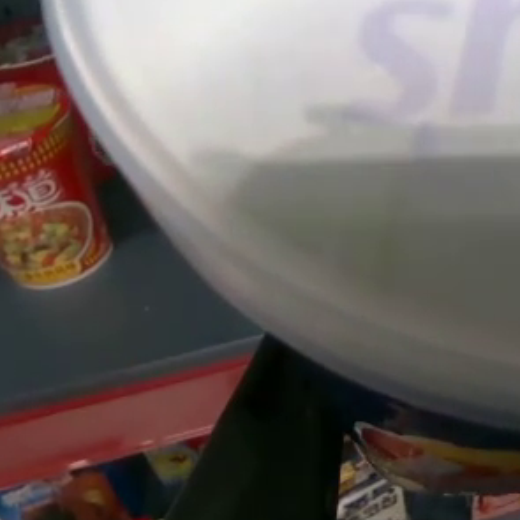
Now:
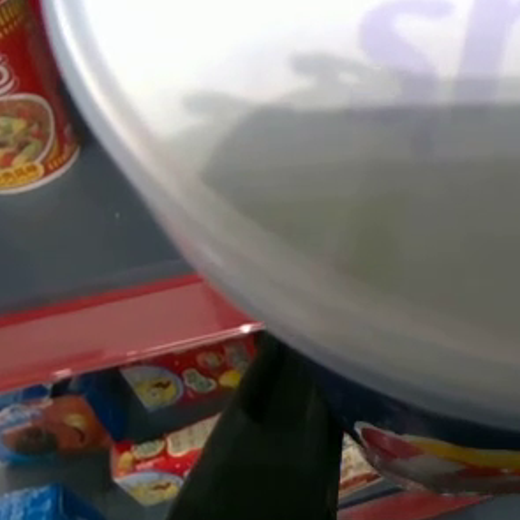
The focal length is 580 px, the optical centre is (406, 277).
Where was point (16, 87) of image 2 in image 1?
[62, 196]
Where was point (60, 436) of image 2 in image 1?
[78, 512]
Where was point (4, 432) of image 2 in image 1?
[24, 509]
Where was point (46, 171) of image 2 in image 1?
[83, 268]
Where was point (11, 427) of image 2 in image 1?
[31, 504]
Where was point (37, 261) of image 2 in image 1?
[75, 354]
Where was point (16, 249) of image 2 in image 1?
[55, 342]
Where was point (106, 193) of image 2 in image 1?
[137, 287]
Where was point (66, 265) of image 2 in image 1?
[100, 357]
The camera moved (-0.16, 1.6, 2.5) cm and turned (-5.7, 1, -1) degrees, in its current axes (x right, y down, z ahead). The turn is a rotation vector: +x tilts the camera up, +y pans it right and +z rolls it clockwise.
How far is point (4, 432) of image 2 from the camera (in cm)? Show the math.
Match in image 1: (24, 509)
Lens distortion: small
Corrected for the turn = (24, 509) rotated by (5.7, -1, 1) degrees = (19, 440)
Parallax in x = 19 − 4 = 15 px
Pixels from centre = 19 − 406 = -387 px
Depth = (focal length × move right − pixels from centre × move ahead) ÷ parallax = (580 × (-0.16) − (-387) × 2.5) ÷ 15 = (-92.8 − (-967.5)) ÷ 15 = 874.7 ÷ 15 = 58.3 cm
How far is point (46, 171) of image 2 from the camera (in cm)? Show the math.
Match in image 1: (83, 268)
Lens distortion: small
Corrected for the turn = (83, 268) rotated by (5.7, -1, 1) degrees = (68, 204)
Parallax in y = 204 − 171 = 33 px
Pixels from centre = 204 − 277 = -73 px
Depth = (focal length × move down − pixels from centre × move ahead) ÷ parallax = (580 × 1.6 − (-73) × 2.5) ÷ 33 = (928 − (-182.5)) ÷ 33 = 1110.5 ÷ 33 = 33.7 cm
